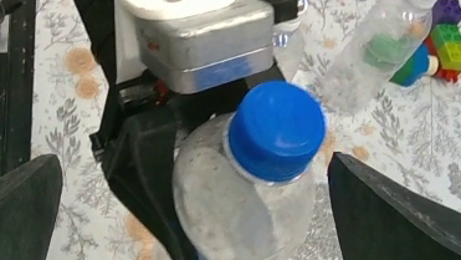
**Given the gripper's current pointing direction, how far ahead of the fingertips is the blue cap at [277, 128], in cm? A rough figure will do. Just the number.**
1

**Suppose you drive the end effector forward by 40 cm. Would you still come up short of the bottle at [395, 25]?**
no

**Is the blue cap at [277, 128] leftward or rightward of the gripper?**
right

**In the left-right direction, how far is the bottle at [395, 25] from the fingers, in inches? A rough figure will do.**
8 right

